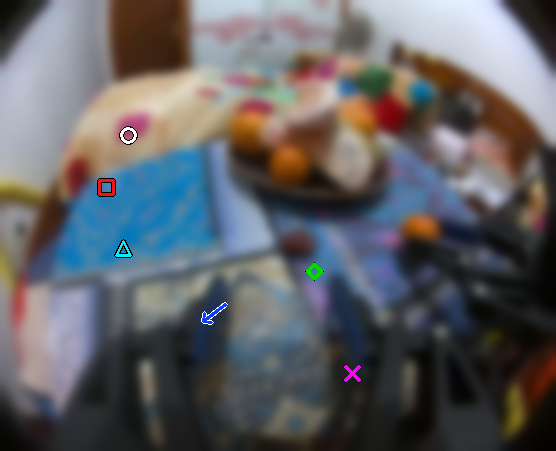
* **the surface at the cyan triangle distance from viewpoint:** 15 cm
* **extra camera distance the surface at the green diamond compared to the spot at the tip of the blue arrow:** 7 cm
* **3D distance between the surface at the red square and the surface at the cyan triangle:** 12 cm
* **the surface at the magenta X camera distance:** 10 cm
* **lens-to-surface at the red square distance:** 20 cm
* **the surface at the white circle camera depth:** 37 cm
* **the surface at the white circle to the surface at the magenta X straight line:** 56 cm
